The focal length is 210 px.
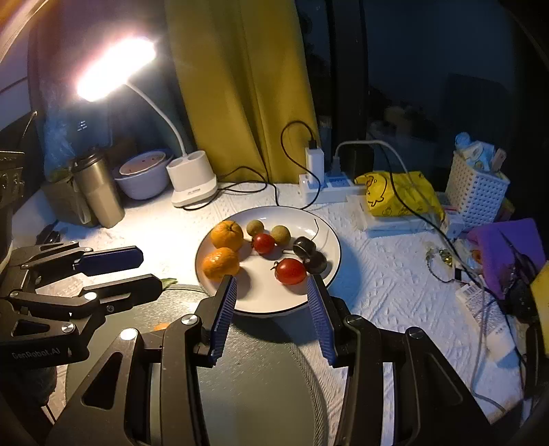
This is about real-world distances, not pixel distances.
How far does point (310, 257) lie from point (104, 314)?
0.207m

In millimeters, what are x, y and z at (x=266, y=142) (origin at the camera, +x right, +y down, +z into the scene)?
(-10, -157, 387)

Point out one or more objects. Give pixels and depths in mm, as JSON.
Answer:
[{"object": "white plate", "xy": [260, 298], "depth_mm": 223}]

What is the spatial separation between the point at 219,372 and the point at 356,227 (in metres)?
0.268

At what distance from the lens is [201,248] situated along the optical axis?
265 millimetres

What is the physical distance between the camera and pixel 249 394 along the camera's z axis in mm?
143

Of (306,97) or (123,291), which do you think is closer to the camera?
(123,291)

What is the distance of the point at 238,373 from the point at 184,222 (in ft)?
0.898

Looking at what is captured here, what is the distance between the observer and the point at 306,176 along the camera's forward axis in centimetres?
39.6

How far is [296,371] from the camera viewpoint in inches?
6.21

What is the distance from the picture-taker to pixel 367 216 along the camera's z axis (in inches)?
11.61

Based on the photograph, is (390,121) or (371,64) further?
(390,121)

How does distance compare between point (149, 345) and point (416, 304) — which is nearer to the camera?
point (149, 345)

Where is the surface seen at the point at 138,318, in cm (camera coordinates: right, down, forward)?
(-16.5, 11.8, 20.6)

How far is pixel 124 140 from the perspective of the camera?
43.8 cm

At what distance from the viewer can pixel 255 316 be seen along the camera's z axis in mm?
185

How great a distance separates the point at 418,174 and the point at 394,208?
0.100 metres

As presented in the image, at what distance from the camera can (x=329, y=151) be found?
0.413 m
